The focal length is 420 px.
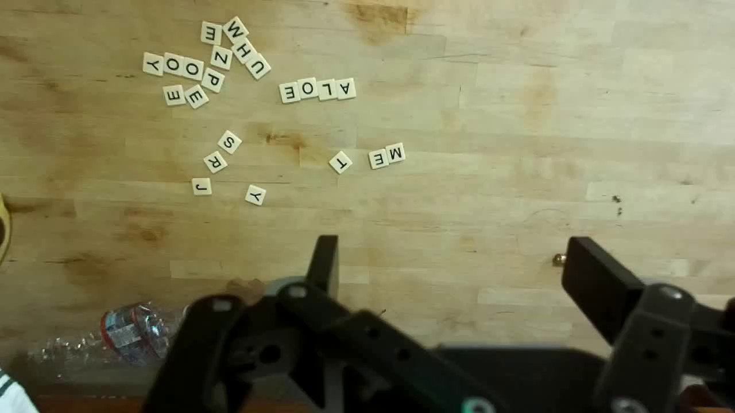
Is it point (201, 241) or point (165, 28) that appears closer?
point (165, 28)

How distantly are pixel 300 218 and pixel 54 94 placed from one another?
27.4 centimetres

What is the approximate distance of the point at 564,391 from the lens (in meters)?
0.08

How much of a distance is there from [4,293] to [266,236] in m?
0.32

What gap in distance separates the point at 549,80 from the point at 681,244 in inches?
10.40

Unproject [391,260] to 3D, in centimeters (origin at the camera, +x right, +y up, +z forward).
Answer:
(2.4, -6.2, 49.8)

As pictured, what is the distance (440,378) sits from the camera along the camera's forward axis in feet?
0.25

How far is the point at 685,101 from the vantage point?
1.450 ft

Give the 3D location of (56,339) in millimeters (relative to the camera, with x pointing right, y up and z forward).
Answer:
(-389, -163, 523)

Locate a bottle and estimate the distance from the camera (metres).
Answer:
[131,332], 0.511 metres

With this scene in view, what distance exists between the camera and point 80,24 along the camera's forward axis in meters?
0.40

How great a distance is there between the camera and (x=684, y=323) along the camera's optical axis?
0.315 feet

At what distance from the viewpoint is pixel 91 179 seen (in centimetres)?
45.4

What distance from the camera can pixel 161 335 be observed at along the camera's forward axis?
51.3cm

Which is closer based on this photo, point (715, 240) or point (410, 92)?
point (410, 92)

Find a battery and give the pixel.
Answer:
[559, 259]

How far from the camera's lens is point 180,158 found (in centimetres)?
45.0

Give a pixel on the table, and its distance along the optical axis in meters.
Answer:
[506,125], 0.447 meters

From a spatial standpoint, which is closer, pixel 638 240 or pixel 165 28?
pixel 165 28

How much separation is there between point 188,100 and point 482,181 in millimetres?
321
